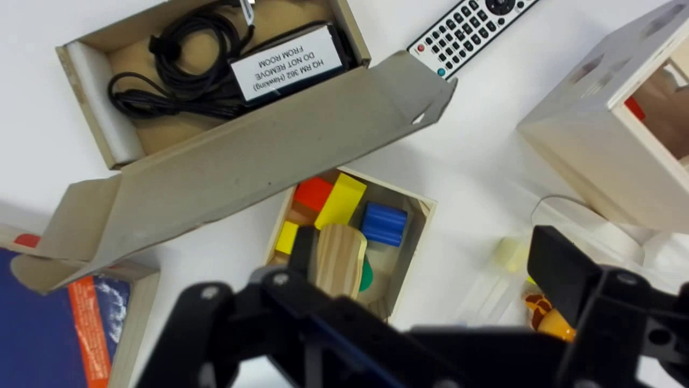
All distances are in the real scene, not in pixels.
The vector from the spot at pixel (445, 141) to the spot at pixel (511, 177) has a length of 3.1 in.
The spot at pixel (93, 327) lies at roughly 14.1 in from the camera.
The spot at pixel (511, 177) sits 16.3 in from the camera.
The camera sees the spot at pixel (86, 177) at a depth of 15.7 in.
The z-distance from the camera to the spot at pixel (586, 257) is 5.1 in.
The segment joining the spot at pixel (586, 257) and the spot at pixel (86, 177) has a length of 17.2 in.
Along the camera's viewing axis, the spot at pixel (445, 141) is 16.1 in out.
